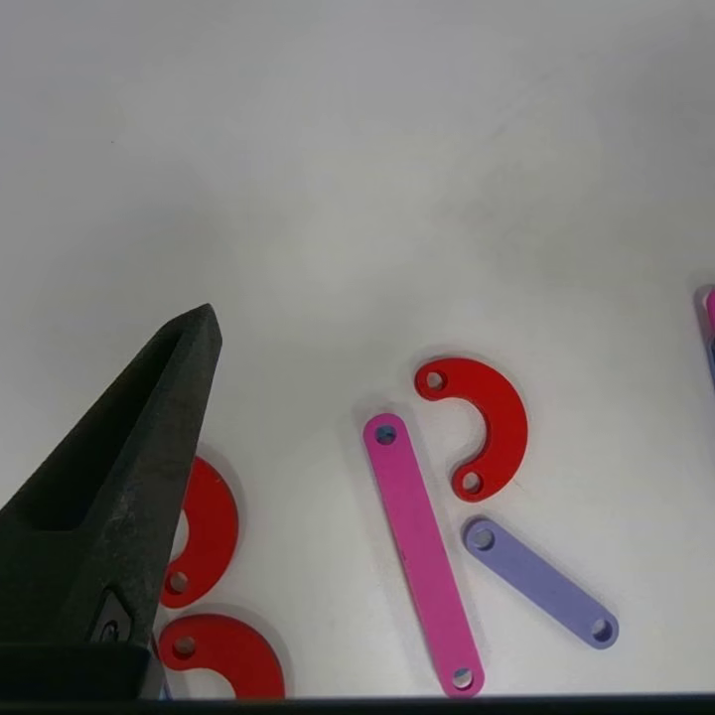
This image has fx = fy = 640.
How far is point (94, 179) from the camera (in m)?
0.297
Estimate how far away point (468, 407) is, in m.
0.307
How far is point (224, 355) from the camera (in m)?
0.294
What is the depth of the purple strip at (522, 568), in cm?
30.8
